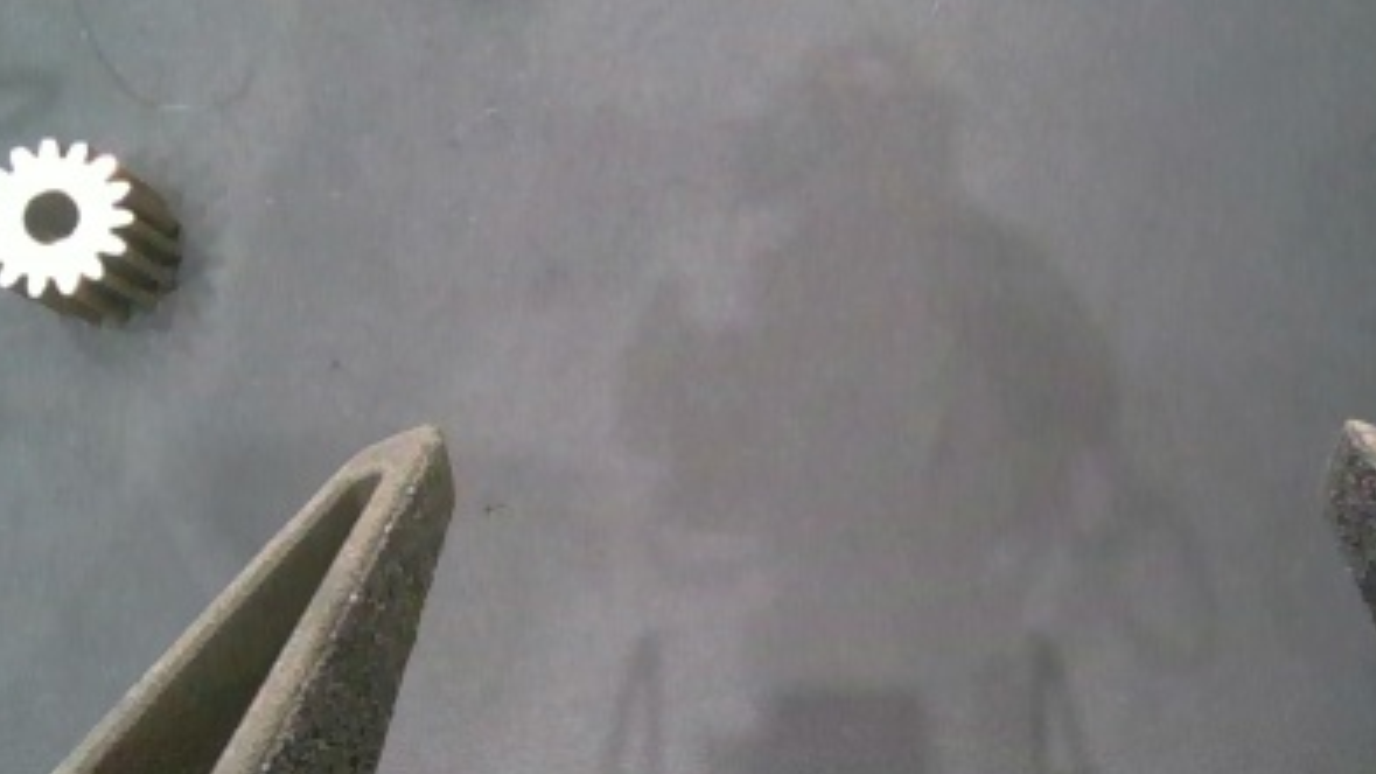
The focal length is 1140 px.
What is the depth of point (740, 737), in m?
0.299
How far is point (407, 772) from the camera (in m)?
0.298
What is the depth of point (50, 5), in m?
0.323
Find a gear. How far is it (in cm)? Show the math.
Location: (75, 229)
Opposite edges: (47, 301), (107, 159)
Span in pixels = sqrt((107 - 47)^2 + (301 - 159)^2) = 154 px
Physical span: about 4.0 cm
Depth = focal length * physical span / span in pixels = 1140 * 4.0 / 154 = 29.6 cm
